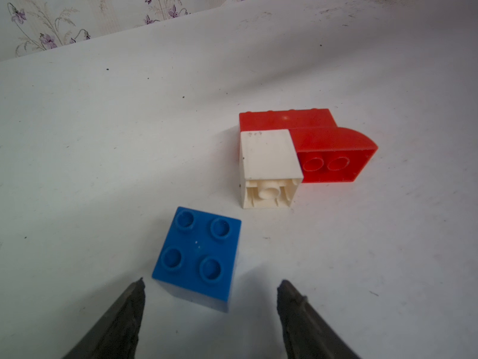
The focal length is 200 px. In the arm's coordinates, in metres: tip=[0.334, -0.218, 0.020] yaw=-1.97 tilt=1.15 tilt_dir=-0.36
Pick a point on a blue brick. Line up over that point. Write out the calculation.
Blue brick: at (195, 263)
Where the gripper would land: (211, 290)
Error right in the image ~ -0.005 m
Error up in the image ~ 0.008 m
Image right, in the arm's axes = (cos(yaw), sin(yaw)) = (cos(-1.97), sin(-1.97)) = (-0.389, -0.921)
Image up, in the arm's axes = (-sin(yaw), cos(yaw)) = (0.921, -0.389)
Move = error right * image right + error up * image up = -0.005 * (-0.389, -0.921) + 0.008 * (0.921, -0.389) = (0.009, 0.001) m
Target = tip + move = (0.334, -0.218) + (0.009, 0.001) = (0.343, -0.217) m
Distance to move = sqrt(0.009**2 + 0.001**2) = 0.009 m
Lined up before the move (within 0.02 m)? 0.009 < 0.02, so yes
